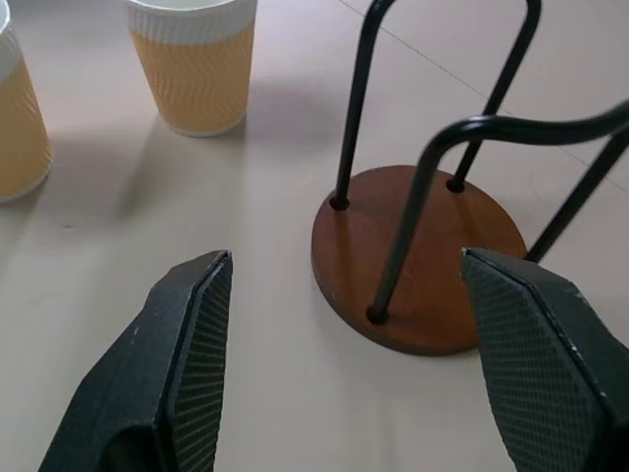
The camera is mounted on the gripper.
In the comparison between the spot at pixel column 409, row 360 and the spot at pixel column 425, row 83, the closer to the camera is the spot at pixel column 409, row 360.
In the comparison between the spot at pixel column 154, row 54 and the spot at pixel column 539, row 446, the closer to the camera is the spot at pixel column 539, row 446.
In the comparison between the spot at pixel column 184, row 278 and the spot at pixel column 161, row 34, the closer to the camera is the spot at pixel column 184, row 278.
